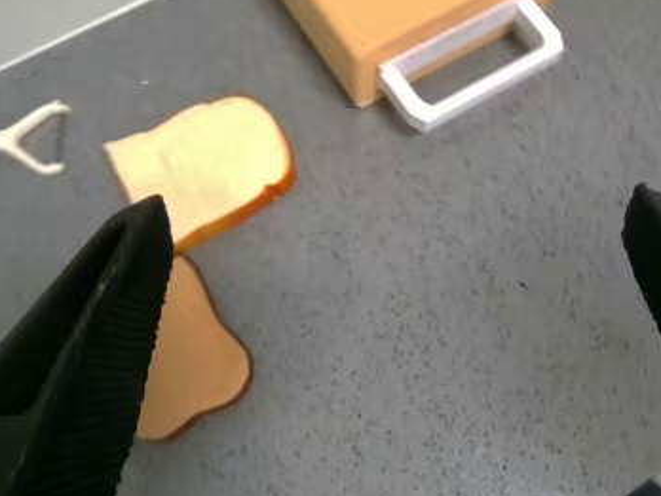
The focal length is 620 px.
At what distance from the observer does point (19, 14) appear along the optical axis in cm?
51.7

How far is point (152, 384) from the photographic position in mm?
429

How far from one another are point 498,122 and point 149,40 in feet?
1.044

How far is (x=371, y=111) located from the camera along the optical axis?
520 mm

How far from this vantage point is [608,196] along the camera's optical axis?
19.14 inches

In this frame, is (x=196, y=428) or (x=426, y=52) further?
(x=426, y=52)

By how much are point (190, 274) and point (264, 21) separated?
249mm

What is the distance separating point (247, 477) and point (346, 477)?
68 mm

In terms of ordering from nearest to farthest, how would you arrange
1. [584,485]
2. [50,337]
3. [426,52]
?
[50,337]
[584,485]
[426,52]

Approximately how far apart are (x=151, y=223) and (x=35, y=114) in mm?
477

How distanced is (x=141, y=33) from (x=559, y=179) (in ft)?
1.274

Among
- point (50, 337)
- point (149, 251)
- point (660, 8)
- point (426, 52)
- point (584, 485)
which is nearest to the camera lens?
point (50, 337)

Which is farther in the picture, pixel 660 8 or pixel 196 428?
pixel 660 8

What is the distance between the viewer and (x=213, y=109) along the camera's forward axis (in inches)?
19.81

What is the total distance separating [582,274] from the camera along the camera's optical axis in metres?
0.466

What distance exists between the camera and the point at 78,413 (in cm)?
8.2

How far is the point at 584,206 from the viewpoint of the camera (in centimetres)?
48.4

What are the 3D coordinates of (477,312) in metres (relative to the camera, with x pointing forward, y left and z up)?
(0.460, -0.111, -0.049)

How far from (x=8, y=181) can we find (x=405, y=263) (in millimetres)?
333

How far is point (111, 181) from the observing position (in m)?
0.507

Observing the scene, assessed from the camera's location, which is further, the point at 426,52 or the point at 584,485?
the point at 426,52

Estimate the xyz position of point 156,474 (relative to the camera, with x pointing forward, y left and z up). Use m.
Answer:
(0.432, 0.120, -0.157)

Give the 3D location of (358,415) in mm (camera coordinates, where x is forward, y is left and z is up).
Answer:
(439, -20, -119)
